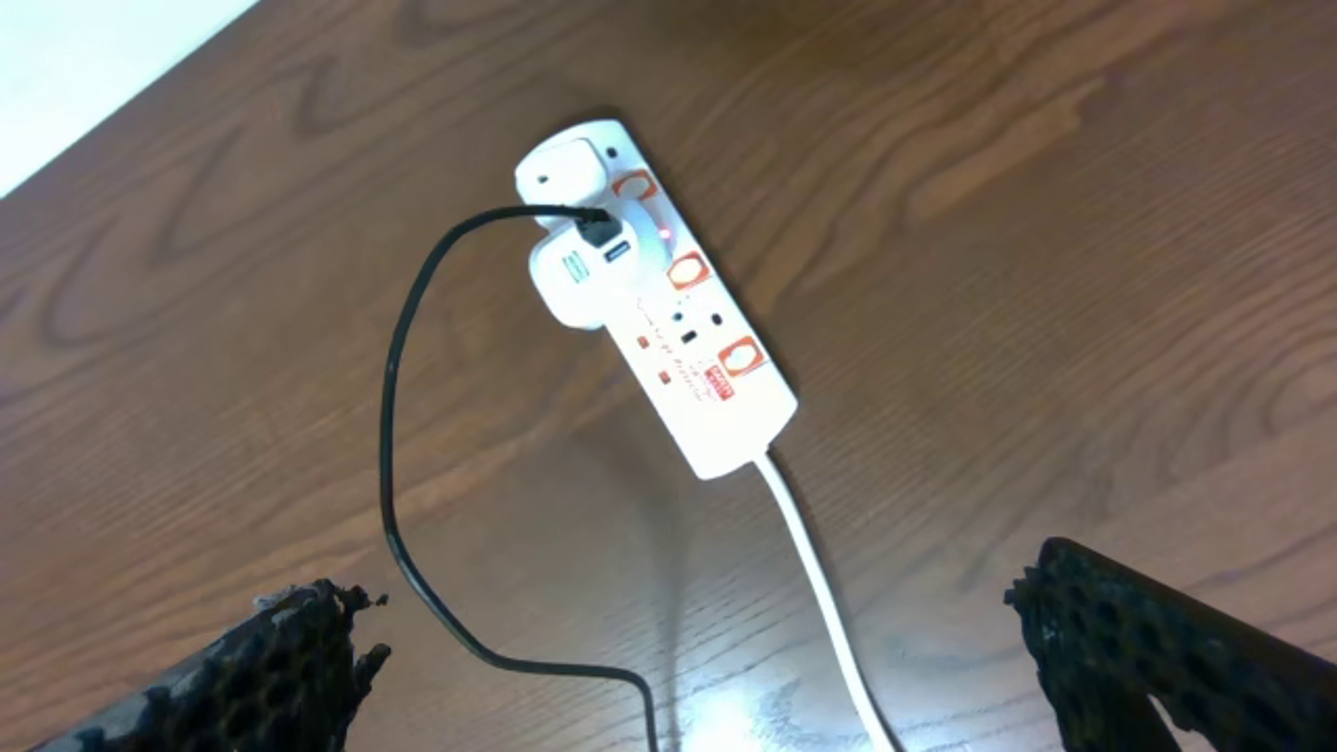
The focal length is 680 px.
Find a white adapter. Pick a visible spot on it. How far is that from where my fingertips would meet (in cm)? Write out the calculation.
Where the fingertips would meet: at (660, 621), depth ≈ 9.5 cm
White adapter: at (623, 274), depth ≈ 33.4 cm
Forward = object depth − fingertip depth = 33.4 − 9.5 = 23.9 cm
Right of the fingertips ≈ -1.9 cm
Down from the fingertips ≈ -8.3 cm
Straight-line distance = √(forward² + right² + down²) = √(23.9² + (-1.9)² + (-8.3)²) = 25.4 cm
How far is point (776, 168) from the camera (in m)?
0.375
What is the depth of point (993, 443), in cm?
35.0
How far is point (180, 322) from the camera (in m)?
0.446
